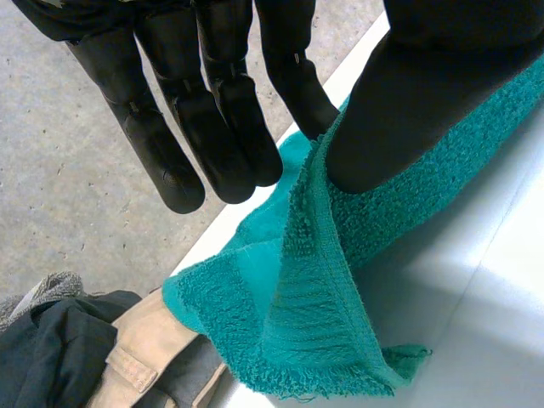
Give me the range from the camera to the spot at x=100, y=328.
In camera coordinates, the spot at x=100, y=328 has a depth of 24.4 cm.

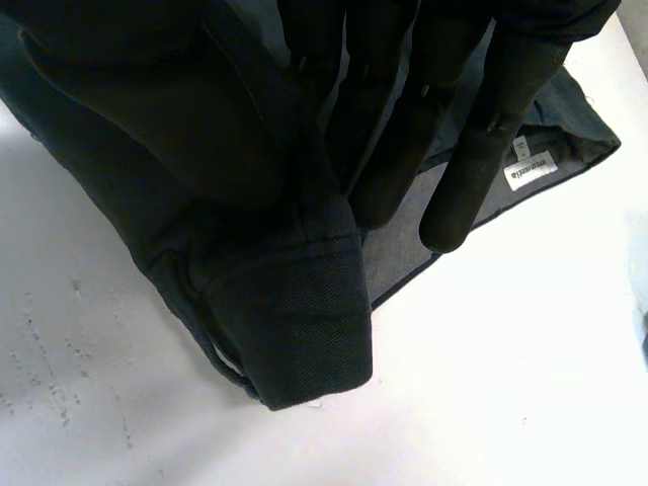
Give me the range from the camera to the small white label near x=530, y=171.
In camera coordinates, the small white label near x=530, y=171 has a depth of 28.3 cm.

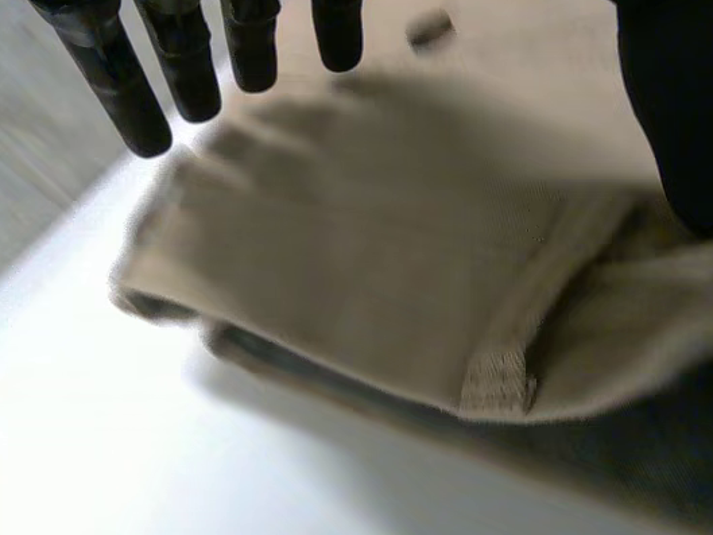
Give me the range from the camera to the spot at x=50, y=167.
In camera coordinates, the spot at x=50, y=167 has a depth of 56.1 cm.

